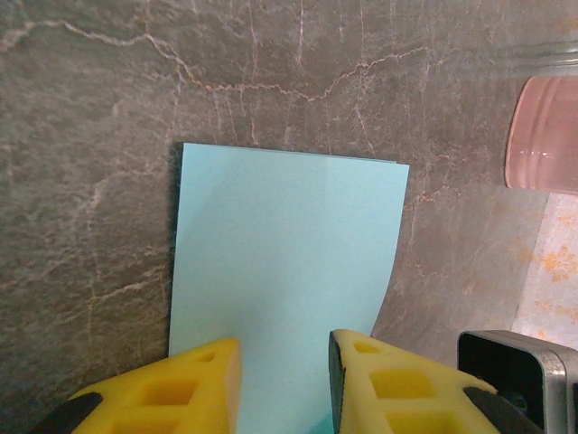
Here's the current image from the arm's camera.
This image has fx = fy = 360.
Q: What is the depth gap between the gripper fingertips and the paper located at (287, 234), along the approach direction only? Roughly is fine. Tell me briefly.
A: Roughly 2 cm ahead of the tips.
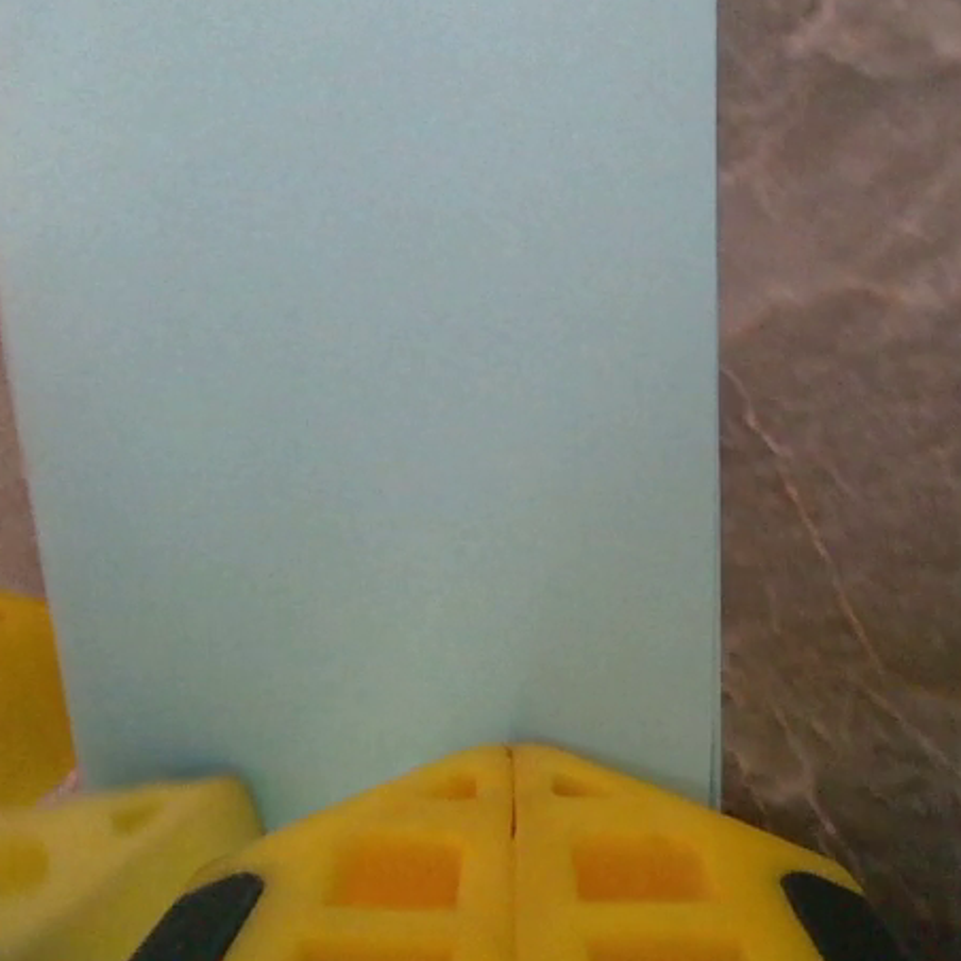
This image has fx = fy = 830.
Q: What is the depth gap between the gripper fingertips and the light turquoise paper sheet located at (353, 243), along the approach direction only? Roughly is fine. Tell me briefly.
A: Roughly 3 cm ahead of the tips.
